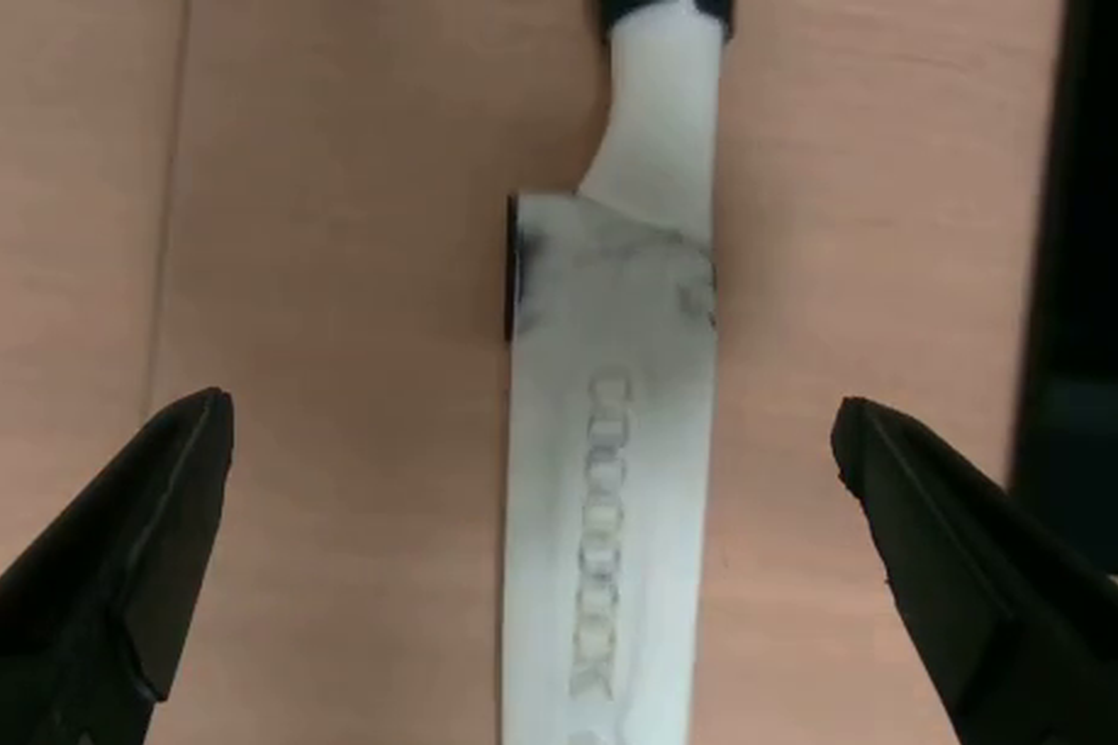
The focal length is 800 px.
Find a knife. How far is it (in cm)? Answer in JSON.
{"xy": [612, 288], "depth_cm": 18.4}
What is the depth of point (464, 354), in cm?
19.4
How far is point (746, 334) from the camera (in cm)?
20.0
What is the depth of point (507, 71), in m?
0.194
